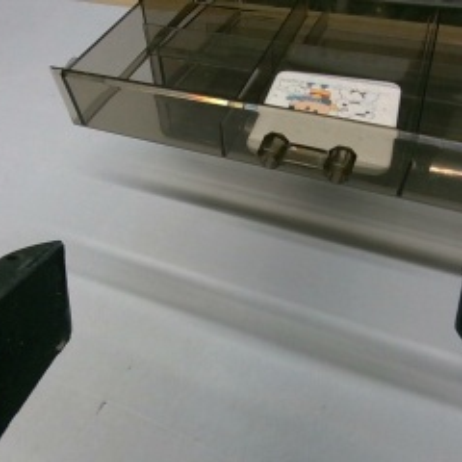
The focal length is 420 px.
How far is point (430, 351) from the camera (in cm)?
18.5
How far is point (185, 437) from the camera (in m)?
0.166
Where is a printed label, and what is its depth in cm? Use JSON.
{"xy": [335, 95], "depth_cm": 18.7}
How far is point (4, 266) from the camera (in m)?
0.077
